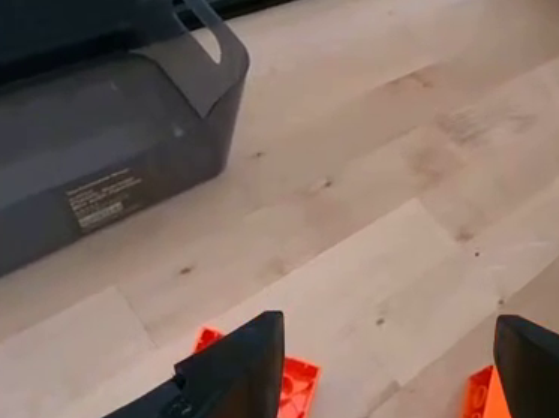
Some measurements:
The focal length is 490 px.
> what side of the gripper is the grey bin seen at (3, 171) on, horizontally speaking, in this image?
Left
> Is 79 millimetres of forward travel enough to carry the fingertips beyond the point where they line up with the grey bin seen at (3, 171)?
No
